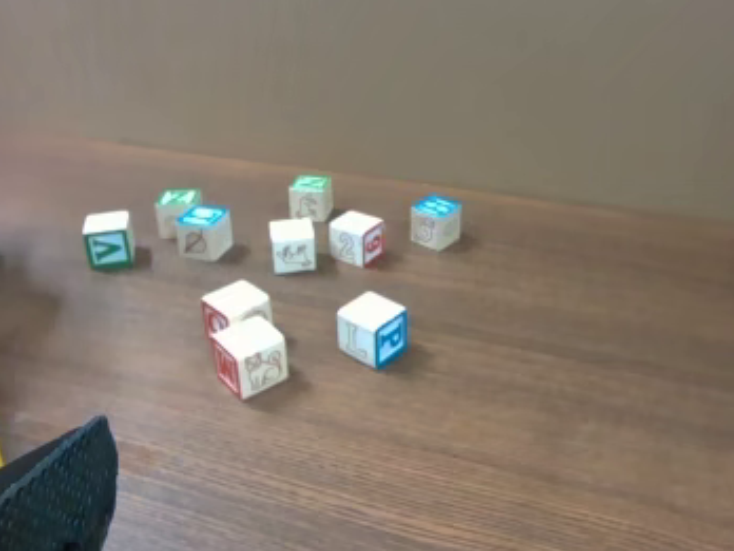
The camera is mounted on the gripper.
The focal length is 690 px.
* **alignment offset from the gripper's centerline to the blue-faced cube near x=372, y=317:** 4.5 centimeters left; 15.1 centimeters down
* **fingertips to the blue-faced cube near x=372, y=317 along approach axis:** 26.5 centimeters
